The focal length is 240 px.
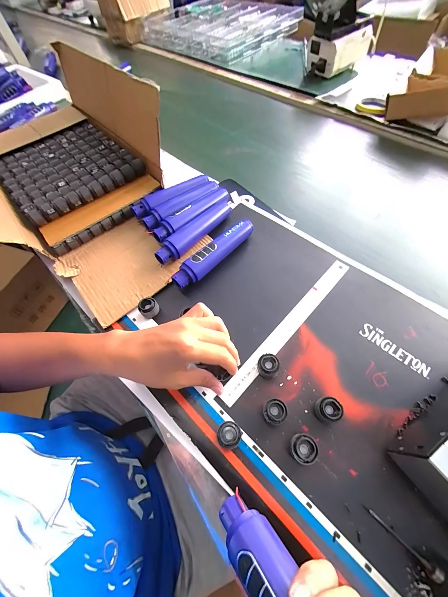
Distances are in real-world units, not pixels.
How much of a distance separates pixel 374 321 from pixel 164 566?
0.47m

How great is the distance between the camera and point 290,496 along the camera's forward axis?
0.26m

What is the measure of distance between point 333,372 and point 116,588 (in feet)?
1.12

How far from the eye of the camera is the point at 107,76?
1.675ft

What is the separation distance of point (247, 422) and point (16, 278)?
4.184ft

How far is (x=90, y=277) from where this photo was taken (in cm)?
42.3

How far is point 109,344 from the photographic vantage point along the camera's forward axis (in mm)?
275

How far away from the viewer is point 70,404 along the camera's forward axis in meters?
0.49

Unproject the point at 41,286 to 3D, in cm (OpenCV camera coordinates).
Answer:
(-86.0, -5.9, 112.0)

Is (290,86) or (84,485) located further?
(290,86)

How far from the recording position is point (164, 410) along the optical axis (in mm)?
312

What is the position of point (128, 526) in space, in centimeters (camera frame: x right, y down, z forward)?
(-12.2, 29.0, 30.3)

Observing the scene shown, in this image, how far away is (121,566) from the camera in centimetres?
27.1

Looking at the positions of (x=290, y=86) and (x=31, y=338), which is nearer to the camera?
(x=31, y=338)

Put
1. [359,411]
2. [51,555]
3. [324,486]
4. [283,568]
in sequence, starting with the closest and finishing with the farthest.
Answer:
[283,568] < [51,555] < [324,486] < [359,411]

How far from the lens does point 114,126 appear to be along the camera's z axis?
704mm

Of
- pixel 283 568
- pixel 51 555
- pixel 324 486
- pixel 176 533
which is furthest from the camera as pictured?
pixel 176 533

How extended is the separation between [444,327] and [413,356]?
6.3 centimetres

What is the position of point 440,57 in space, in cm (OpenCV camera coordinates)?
(59.8, -66.8, 65.9)

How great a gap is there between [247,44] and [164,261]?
1.02m

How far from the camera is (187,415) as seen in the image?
1.007 feet

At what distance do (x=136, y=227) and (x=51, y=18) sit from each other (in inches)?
75.79
